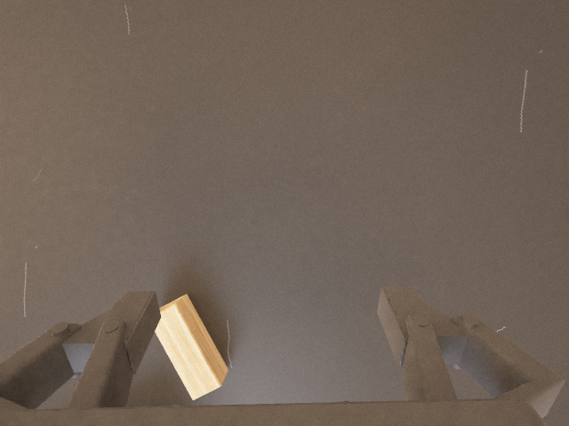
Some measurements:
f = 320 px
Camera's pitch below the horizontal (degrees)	86
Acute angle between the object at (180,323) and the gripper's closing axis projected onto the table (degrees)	62
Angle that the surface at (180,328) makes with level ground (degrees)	1
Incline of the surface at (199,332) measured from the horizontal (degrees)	90
